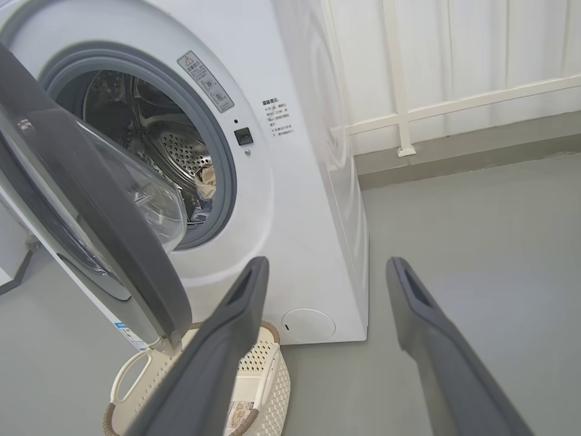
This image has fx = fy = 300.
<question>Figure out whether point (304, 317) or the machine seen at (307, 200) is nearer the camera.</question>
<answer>the machine seen at (307, 200)</answer>
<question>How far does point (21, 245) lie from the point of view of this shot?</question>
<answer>about 154.8 cm</answer>
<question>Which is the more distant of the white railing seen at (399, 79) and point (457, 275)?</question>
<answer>the white railing seen at (399, 79)</answer>
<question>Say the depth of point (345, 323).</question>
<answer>about 54.6 cm</answer>
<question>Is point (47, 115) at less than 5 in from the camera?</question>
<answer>no</answer>
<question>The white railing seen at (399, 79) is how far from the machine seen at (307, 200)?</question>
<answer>about 82.0 cm</answer>
